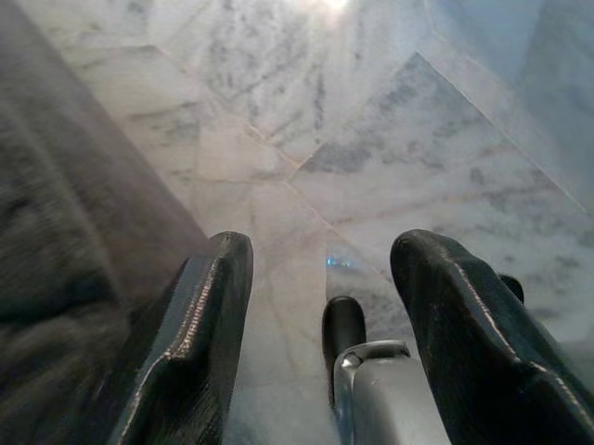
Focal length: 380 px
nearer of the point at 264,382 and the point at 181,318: The point at 181,318.
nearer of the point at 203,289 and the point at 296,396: The point at 203,289.
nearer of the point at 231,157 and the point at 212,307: The point at 212,307.
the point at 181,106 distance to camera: 26 inches.
